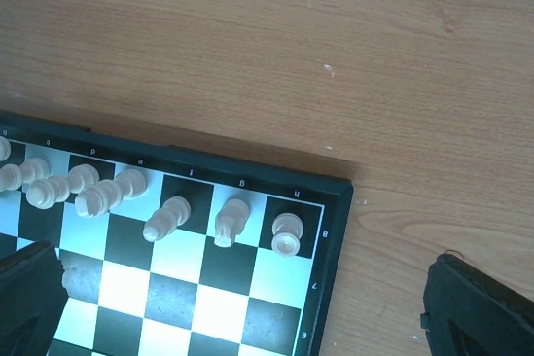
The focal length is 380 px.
1. In the gripper frame, how far must I translate up or down so I'm aligned with the board at 180,301? No need to be exact. Write numbers in words.
Twelve centimetres down
2. Is the board at 180,301 on the left or right of the gripper as seen in the photo?
Left
